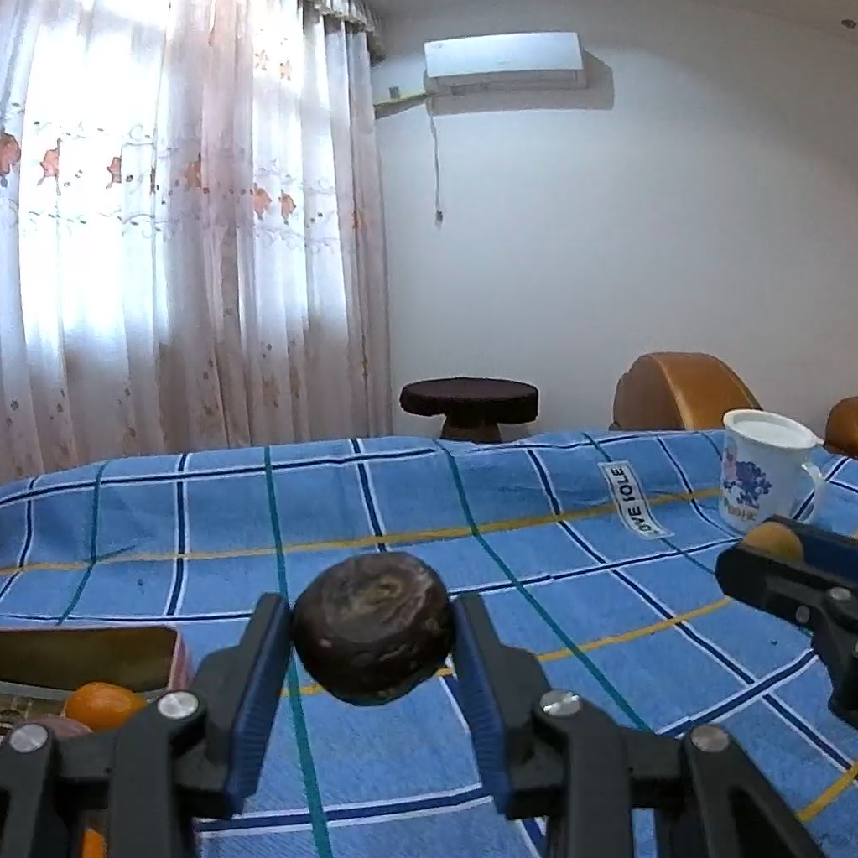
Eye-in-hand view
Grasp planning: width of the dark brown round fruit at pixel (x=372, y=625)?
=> About 36 millimeters across.
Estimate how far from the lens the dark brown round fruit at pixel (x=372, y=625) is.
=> Approximately 109 millimeters.
